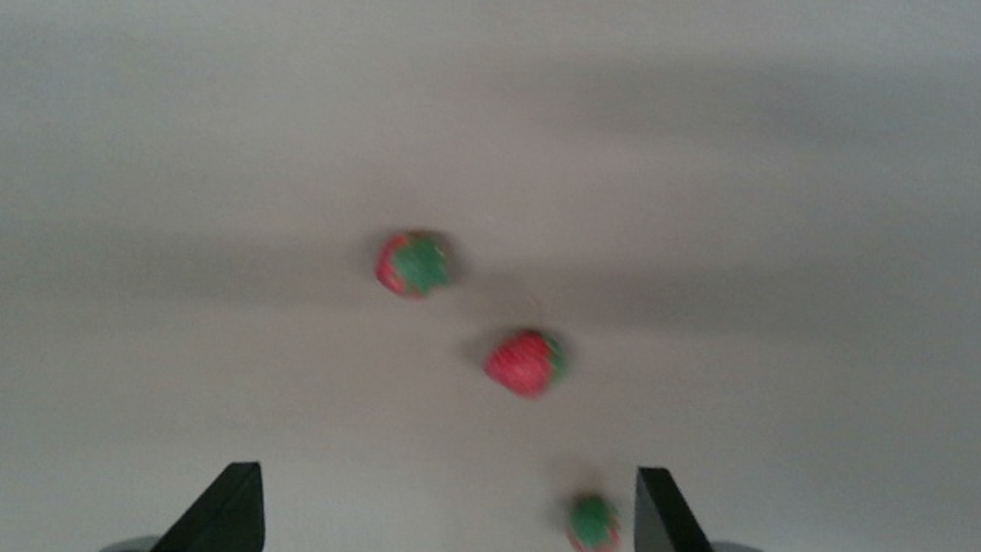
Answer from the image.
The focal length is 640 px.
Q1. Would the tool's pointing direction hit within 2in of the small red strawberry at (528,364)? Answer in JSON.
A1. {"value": true}

